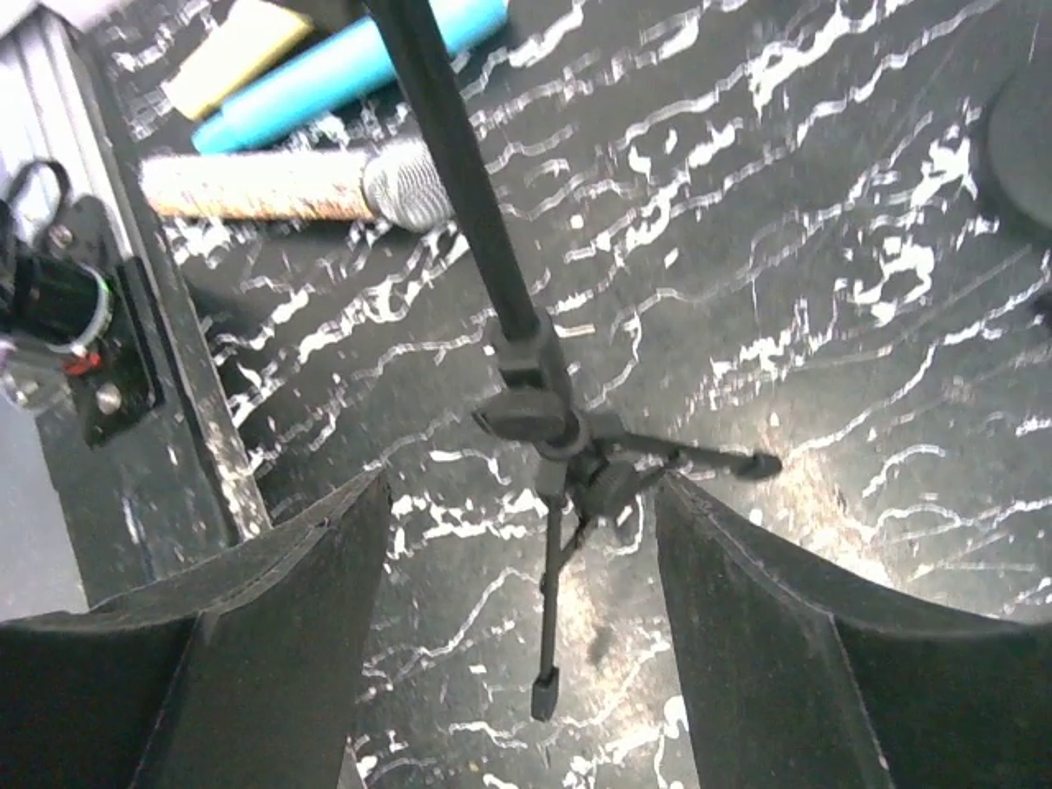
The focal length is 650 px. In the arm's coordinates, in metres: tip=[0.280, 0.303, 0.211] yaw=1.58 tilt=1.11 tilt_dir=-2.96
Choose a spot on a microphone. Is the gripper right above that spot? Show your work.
Microphone: pixel (392, 184)
Going straight down, the gripper lands at: (603, 508)
Gap right in the picture ≈ -0.125 m
Gap up in the picture ≈ 0.181 m
Picture right, in the arm's axes = (cos(yaw), sin(yaw)) = (cos(1.58), sin(1.58)) = (-0.009, 1.000)
Picture up, in the arm's axes = (-sin(yaw), cos(yaw)) = (-1.000, -0.009)
Move = gap right * picture right + gap up * picture up = -0.125 * (-0.009, 1.000) + 0.181 * (-1.000, -0.009) = (-0.180, -0.127) m
New position = tip + move = (0.280, 0.303) + (-0.180, -0.127) = (0.100, 0.176) m
Distance to move = sqrt((-0.180)^2 + (-0.127)^2) = 0.220 m
Lined up (within 0.02 m)? 0.220 >= 0.02, so no
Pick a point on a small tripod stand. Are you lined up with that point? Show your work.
Small tripod stand: pixel (582, 444)
Going straight down, the gripper lands at: (603, 508)
Gap right in the picture ≈ -0.004 m
Gap up in the picture ≈ 0.021 m
Picture right, in the arm's axes = (cos(yaw), sin(yaw)) = (cos(1.58), sin(1.58)) = (-0.009, 1.000)
Picture up, in the arm's axes = (-sin(yaw), cos(yaw)) = (-1.000, -0.009)
Move = gap right * picture right + gap up * picture up = -0.004 * (-0.009, 1.000) + 0.021 * (-1.000, -0.009) = (-0.021, -0.004) m
New position = tip + move = (0.280, 0.303) + (-0.021, -0.004) = (0.259, 0.299) m
Distance to move = sqrt((-0.021)^2 + (-0.004)^2) = 0.021 m
Lined up (within 0.02 m)? 0.021 >= 0.02, so no
